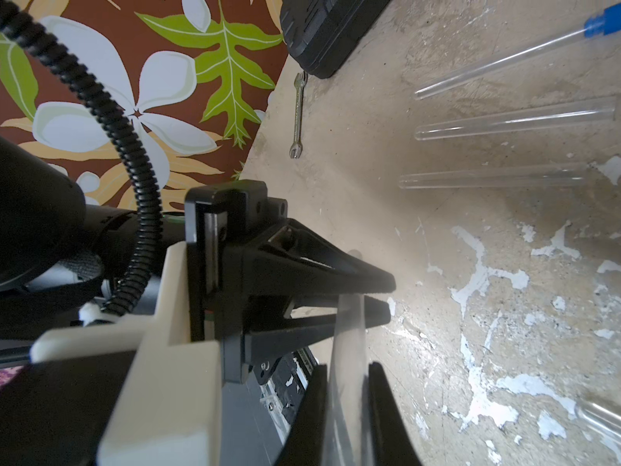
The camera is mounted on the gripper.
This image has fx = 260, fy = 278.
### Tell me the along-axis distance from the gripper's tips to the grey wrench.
37.7 centimeters.

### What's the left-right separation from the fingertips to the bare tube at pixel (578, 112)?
Right 16.9 centimeters.

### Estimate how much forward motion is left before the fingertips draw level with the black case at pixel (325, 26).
34.9 centimeters.

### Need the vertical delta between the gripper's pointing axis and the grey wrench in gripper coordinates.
Up 0.4 centimeters.

